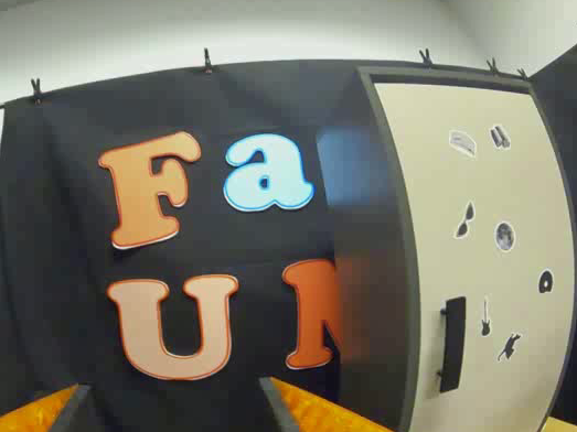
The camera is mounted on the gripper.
Input: The spot at (394, 150) or the spot at (65, 271): which one is farther away from the camera?
Output: The spot at (65, 271).
Input: Estimate depth: the spot at (217, 7).
Output: 141.1 cm.
Input: Which is the more faraway one, the spot at (178, 144) or the spot at (404, 157)?
Output: The spot at (178, 144).
